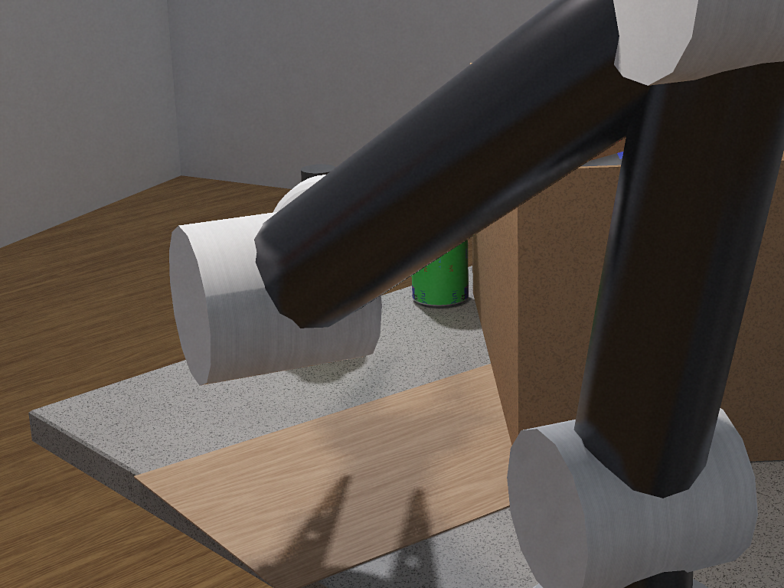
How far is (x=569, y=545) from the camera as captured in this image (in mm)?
745

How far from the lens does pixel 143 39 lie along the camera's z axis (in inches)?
192.71

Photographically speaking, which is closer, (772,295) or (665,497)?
(665,497)

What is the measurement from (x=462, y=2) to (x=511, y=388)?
3503 millimetres

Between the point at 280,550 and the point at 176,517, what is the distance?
0.118 m

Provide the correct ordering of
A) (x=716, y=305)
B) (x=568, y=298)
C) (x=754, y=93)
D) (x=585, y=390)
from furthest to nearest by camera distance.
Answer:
(x=568, y=298), (x=585, y=390), (x=716, y=305), (x=754, y=93)

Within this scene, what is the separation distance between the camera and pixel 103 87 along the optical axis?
4.752 metres

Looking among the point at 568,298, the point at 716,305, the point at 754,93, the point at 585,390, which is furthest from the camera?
the point at 568,298

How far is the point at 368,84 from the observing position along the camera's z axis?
4690mm

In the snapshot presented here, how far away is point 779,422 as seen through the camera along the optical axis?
104.3 centimetres

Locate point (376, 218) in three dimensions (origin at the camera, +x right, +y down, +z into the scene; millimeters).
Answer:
(-8, -38, 737)

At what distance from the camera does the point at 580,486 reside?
0.728m

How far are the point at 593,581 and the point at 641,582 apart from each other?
0.120ft

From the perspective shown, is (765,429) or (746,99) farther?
(765,429)

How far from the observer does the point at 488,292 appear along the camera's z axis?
1.231 metres

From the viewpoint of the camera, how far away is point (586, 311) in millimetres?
1010

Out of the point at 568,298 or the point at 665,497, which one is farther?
the point at 568,298

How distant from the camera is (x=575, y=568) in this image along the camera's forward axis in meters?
0.742

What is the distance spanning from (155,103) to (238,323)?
431.4 cm

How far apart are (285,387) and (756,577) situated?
444mm

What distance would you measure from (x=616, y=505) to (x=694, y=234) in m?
0.154

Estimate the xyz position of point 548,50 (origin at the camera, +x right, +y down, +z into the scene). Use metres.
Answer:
(0.069, -0.107, 0.649)

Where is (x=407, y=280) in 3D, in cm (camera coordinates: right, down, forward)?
(4.3, -3.7, 404.1)
